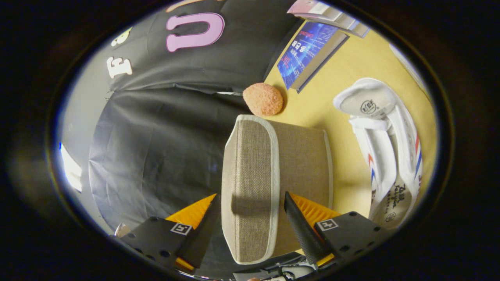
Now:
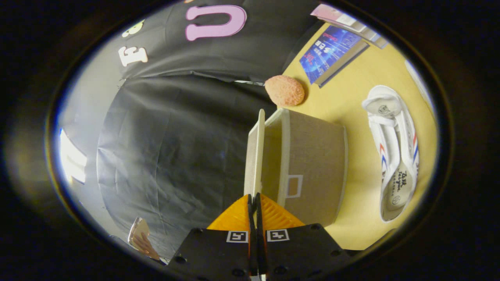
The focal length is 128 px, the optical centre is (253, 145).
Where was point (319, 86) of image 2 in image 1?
[297, 91]
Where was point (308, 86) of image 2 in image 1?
[286, 92]
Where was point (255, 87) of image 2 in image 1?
[236, 98]
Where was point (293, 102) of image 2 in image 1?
[270, 112]
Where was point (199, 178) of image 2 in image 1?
[183, 193]
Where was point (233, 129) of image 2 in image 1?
[215, 143]
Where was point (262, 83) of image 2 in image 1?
[240, 93]
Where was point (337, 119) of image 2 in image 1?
[317, 124]
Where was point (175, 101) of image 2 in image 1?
[159, 115]
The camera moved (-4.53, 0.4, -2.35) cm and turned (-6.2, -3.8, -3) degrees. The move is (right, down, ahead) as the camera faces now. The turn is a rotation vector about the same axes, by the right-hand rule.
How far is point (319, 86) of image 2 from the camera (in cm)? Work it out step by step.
In image 1: (297, 91)
Lens distortion: too large to triangulate
Depth by eye ≈ 31.1 cm
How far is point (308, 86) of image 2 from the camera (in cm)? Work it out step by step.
In image 1: (286, 92)
Lens distortion: too large to triangulate
Depth by eye ≈ 36.8 cm
